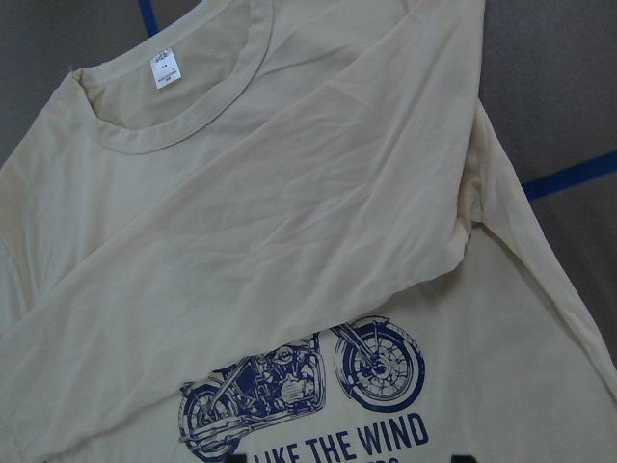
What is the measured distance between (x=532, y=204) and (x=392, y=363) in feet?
0.388

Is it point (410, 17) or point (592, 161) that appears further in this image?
point (410, 17)

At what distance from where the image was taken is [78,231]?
0.349 metres

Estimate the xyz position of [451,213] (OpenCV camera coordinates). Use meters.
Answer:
(0.076, -0.009, 0.238)

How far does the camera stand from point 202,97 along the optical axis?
31.3 centimetres

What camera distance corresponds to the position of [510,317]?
0.239 m

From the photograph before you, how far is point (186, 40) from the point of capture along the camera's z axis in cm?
32.4

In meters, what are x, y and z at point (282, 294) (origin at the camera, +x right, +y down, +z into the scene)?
(-0.017, 0.041, 0.280)

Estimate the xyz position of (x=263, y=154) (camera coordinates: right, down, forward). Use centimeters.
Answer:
(-3.1, -5.0, 29.6)

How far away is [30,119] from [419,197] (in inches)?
13.12

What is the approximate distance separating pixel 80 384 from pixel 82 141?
188mm

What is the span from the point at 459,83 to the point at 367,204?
8.3cm

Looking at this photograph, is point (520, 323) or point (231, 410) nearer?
point (520, 323)

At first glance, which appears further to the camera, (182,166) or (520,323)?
(182,166)

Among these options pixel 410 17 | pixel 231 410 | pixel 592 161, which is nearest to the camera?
pixel 592 161

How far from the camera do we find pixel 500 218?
0.237 m

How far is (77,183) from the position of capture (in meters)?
0.352

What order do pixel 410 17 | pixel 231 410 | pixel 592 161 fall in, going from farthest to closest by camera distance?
1. pixel 231 410
2. pixel 410 17
3. pixel 592 161

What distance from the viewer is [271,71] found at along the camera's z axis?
0.298 m

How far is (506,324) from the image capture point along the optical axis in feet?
0.787

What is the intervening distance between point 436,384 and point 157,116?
263 mm

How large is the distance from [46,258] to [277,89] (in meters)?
0.233

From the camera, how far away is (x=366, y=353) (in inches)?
10.50
